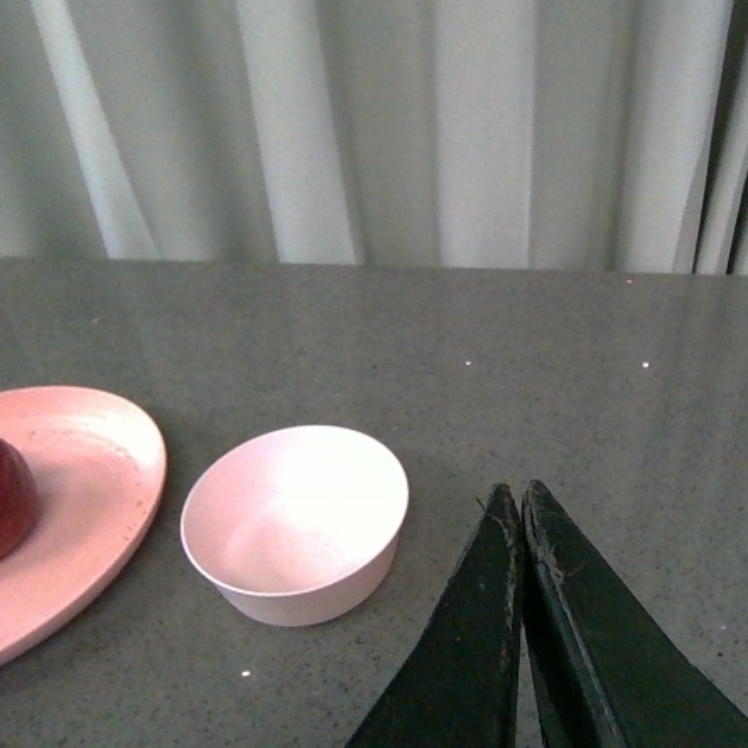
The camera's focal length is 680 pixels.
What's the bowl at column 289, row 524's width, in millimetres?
Approximately 122 millimetres.
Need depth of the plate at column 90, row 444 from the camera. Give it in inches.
That's 18.3 inches.
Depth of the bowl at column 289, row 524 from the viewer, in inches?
It's about 16.0 inches away.
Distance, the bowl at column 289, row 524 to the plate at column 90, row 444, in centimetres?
About 17.0 centimetres, straight-line.
